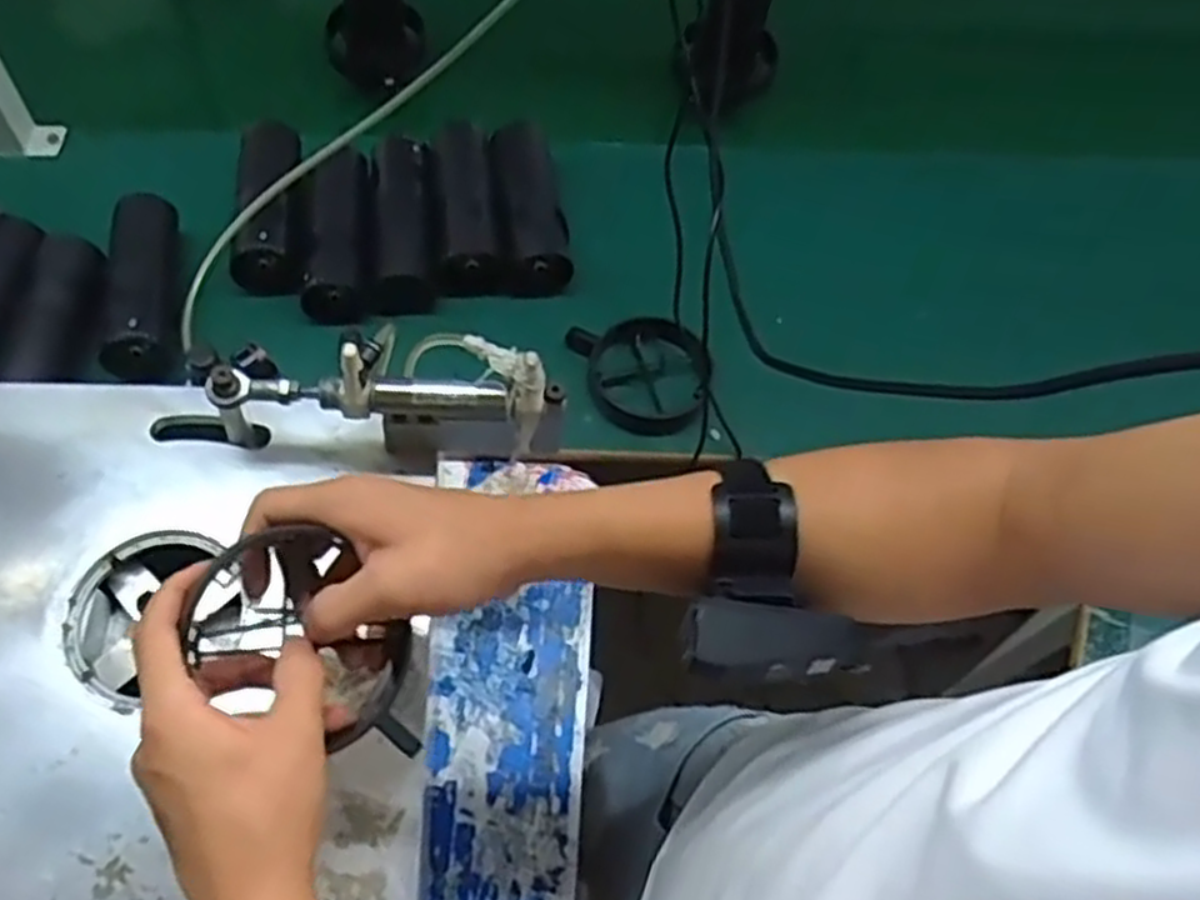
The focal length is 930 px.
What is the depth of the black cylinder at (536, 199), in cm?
83.2
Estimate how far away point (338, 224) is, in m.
0.778
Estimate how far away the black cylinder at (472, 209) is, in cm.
83.1
